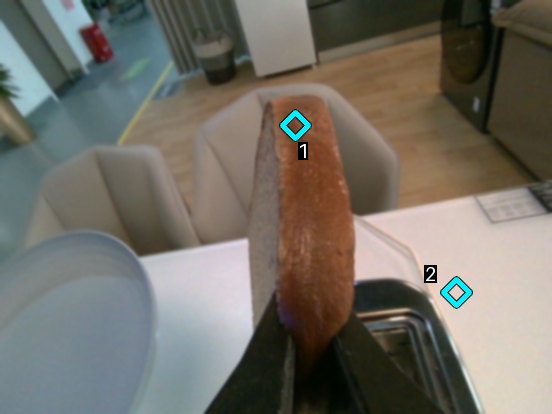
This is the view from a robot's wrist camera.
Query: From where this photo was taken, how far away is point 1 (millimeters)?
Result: ~94 millimetres
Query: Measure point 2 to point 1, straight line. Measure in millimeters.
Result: ~519 millimetres
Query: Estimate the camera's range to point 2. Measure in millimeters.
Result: ~514 millimetres
